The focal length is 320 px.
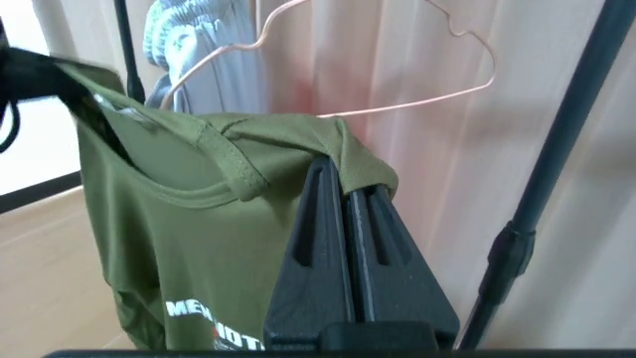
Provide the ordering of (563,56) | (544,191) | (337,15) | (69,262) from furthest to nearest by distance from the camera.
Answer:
(69,262) > (337,15) > (563,56) > (544,191)

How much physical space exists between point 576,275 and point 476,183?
0.707 feet

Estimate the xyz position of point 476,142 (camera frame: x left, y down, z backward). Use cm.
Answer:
(-25.4, -5.8, -50.7)

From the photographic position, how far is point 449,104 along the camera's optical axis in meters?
0.503

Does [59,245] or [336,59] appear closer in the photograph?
[336,59]

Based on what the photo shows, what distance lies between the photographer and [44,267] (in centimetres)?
115.7

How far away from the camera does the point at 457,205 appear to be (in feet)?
1.863

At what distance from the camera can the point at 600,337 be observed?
1.746ft

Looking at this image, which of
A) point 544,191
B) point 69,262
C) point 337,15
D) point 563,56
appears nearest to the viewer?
point 544,191

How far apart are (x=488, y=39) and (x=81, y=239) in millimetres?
1531

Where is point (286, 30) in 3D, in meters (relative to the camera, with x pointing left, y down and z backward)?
(0.056, -0.276, -0.590)

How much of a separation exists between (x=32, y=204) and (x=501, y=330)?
1883 millimetres

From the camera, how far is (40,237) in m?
1.282

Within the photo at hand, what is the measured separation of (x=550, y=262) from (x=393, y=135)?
0.333 m

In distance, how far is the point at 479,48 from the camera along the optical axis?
17.73 inches

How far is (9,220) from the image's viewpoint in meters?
1.360

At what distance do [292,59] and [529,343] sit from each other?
0.721 m

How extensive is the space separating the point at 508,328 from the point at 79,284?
1.300 metres

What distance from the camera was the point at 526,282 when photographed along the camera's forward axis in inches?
22.07

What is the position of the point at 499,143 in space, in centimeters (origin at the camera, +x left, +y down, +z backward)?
(-28.0, -5.5, -48.9)

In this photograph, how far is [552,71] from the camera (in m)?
0.415

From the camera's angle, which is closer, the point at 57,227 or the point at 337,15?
the point at 337,15

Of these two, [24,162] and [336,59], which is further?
[24,162]
